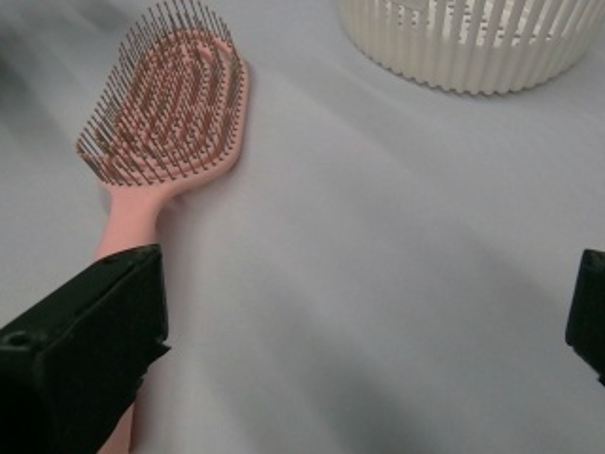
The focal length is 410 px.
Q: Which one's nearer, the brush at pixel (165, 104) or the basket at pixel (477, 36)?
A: The basket
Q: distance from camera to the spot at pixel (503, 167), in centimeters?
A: 18.1 cm
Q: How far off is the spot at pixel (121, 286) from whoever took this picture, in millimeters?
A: 72 mm
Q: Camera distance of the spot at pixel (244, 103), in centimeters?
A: 22.3 cm
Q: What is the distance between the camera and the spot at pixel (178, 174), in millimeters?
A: 184 mm
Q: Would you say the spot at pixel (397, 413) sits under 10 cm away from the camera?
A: No
